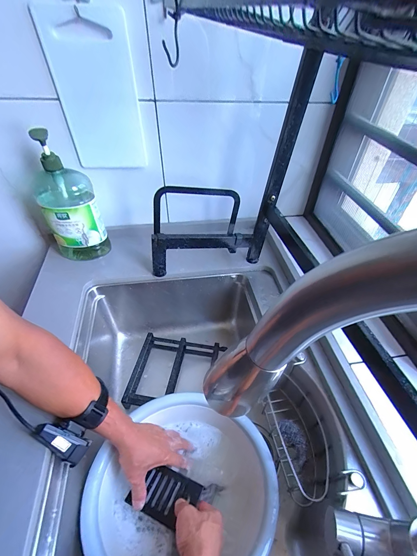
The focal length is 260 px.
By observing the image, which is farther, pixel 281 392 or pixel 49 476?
pixel 281 392

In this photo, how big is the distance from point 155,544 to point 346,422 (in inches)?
15.22

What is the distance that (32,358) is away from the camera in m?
0.34

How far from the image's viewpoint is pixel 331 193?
0.72 metres

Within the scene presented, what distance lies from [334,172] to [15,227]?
33.39 inches

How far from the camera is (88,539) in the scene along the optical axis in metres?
0.36

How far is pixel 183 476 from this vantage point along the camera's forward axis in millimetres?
464

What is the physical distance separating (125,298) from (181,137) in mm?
720

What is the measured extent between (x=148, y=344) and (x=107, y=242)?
0.29 m

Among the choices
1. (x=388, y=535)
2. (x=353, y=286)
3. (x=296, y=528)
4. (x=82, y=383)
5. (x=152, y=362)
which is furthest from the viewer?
(x=152, y=362)

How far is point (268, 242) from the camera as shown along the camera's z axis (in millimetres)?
702

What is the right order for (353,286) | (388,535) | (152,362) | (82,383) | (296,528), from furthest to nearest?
(152,362) → (296,528) → (82,383) → (388,535) → (353,286)

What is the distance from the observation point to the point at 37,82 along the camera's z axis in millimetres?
572

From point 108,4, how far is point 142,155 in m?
0.23

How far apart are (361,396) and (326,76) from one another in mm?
580

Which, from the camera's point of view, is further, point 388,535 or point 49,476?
point 49,476

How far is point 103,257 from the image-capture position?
73.5 cm

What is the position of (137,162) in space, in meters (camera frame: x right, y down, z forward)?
(-0.163, -0.261, 0.659)

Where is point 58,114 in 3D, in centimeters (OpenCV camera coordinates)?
(-30.8, -32.9, 60.3)

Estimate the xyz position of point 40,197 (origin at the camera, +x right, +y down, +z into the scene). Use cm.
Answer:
(-36.5, -16.8, 62.0)

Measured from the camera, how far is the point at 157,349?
736 millimetres

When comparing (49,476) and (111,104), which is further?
(111,104)

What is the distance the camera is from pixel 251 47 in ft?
1.89
